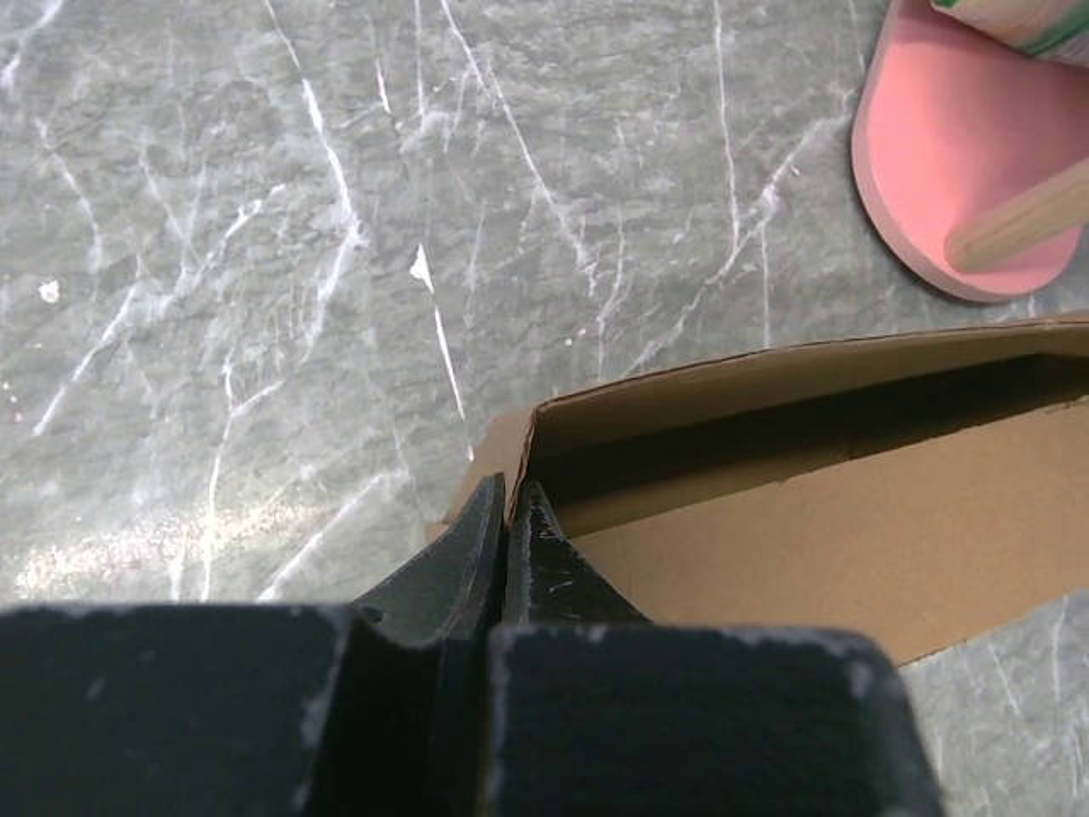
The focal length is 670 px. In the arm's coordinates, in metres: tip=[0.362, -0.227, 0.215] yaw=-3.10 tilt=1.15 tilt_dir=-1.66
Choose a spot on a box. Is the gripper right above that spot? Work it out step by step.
Box: at (887, 489)
Spot straight below the gripper: (420, 540)
Gap right in the image ≈ 0.128 m
Gap up in the image ≈ 0.011 m
Image right, in the arm's axes = (cos(yaw), sin(yaw)) = (cos(-3.10), sin(-3.10)) = (-0.999, -0.042)
Image up, in the arm's axes = (-sin(yaw), cos(yaw)) = (0.042, -0.999)
Move = gap right × image right + gap up × image up = 0.128 × (-0.999, -0.042) + 0.011 × (0.042, -0.999) = (-0.127, -0.016) m
New position = tip + move = (0.362, -0.227) + (-0.127, -0.016) = (0.235, -0.243) m
Distance to move = √((-0.127)² + (-0.016)²) = 0.128 m
Lined up (within 0.02 m)? 0.128 ≥ 0.02, so no
